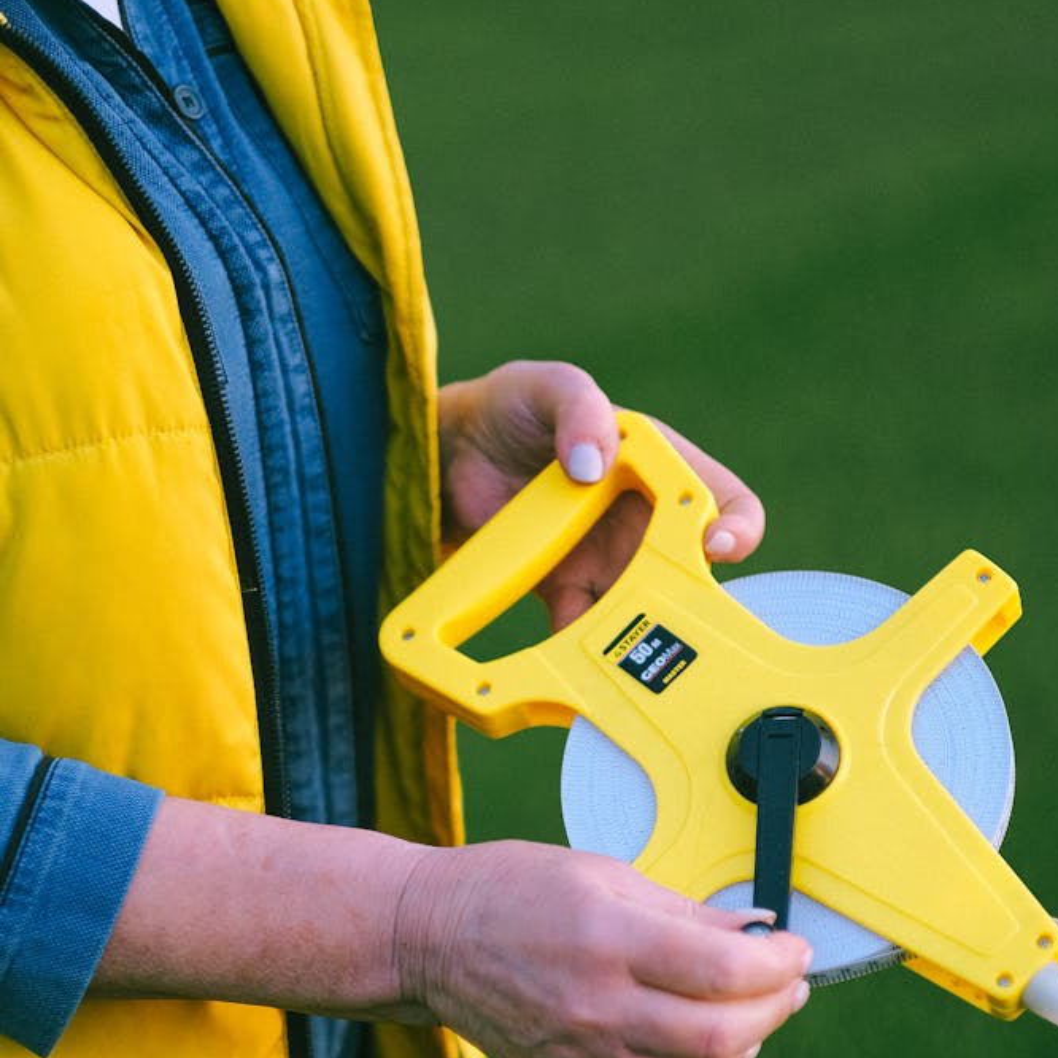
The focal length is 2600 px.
The open-reel tape measure located at (761, 729) sits 88 cm from the camera.
The white tape spool located at (938, 737) sits 90 cm from the camera.
Pixel (769, 752) sits 87 cm from the camera.
Pixel (65, 874) sits 77 cm from the camera.
Pixel (34, 992) sits 79 cm from the camera.
Pixel (355, 968) sits 81 cm from the camera.
